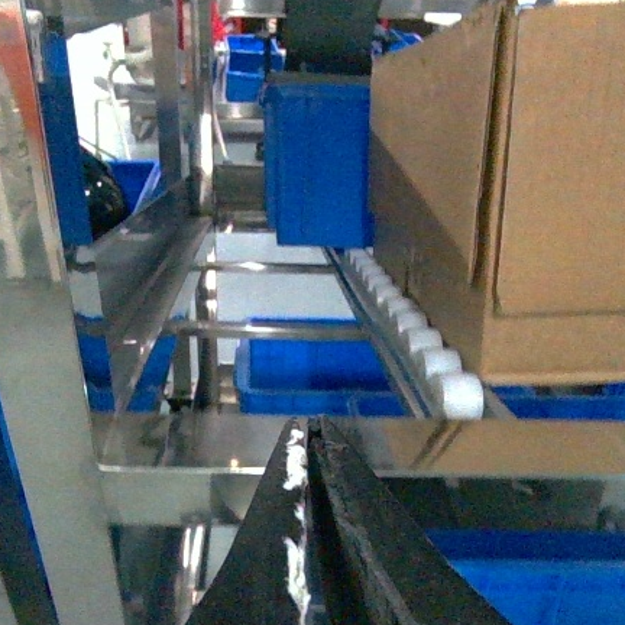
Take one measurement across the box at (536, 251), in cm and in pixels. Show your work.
Real size: about 19.7 cm
Edge pixels: (536, 10), (536, 384)
Apparent size = 384 - 10 = 374 px
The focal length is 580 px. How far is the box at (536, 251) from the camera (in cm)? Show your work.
Depth = focal length * real size / apparent size = 580 * 19.7 / 374 = 30.6 cm
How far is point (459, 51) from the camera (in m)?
0.33
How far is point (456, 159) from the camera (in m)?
0.34
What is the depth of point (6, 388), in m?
0.24
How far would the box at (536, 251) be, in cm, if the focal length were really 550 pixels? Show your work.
Depth = focal length * real size / apparent size = 550 * 19.7 / 374 = 29.0 cm
